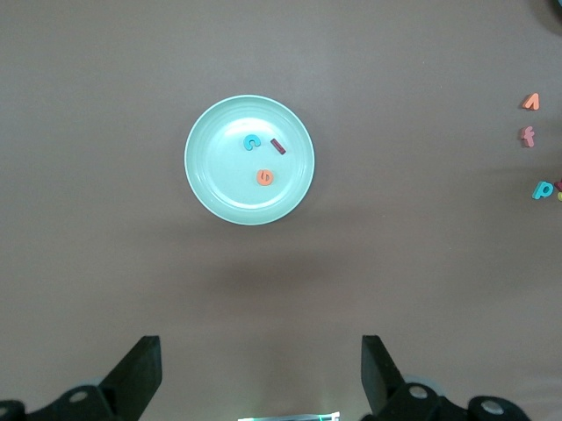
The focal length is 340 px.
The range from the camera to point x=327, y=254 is 58.1 cm.
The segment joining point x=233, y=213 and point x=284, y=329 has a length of 23.2 cm.
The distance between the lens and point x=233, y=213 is 54.1 cm.
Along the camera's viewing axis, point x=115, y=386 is 11.4 cm out.
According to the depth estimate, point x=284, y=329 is 60.6 cm from the camera.
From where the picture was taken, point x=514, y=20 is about 51.6 cm away.
